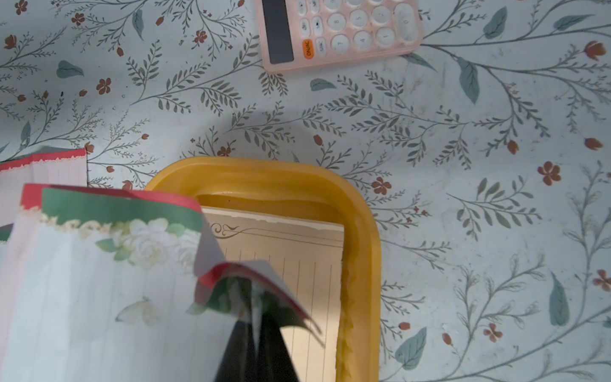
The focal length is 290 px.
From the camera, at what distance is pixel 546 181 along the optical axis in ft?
0.872

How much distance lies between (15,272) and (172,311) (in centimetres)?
5.7

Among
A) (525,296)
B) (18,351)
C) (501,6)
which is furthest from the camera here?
(501,6)

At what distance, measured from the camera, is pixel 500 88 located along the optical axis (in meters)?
0.271

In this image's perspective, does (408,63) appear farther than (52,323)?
Yes

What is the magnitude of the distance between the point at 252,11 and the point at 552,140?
28.1 cm

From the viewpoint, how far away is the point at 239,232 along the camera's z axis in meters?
0.237

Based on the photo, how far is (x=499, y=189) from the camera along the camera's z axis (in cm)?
26.4

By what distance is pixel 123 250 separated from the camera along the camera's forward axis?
0.097 meters

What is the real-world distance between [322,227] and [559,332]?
19.1 centimetres

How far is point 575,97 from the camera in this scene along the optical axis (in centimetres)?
27.3

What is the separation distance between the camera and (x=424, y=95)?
26.8 centimetres

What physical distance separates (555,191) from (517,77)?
93 mm

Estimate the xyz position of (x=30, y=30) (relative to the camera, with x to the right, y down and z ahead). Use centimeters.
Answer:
(-29.7, -16.2, 25.7)

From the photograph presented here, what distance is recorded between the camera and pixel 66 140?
25.0 cm

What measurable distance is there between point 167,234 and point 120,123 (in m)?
0.215

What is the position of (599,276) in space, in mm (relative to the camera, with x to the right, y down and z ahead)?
(219, 59, 261)

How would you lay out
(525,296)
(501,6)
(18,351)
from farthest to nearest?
(501,6), (525,296), (18,351)

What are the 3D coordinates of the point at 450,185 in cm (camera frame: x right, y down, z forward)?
(11.8, -0.5, 26.2)

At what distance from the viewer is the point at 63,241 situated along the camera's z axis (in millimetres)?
90

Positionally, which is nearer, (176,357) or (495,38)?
(176,357)

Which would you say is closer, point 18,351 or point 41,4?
point 18,351

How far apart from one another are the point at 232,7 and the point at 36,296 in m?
0.274
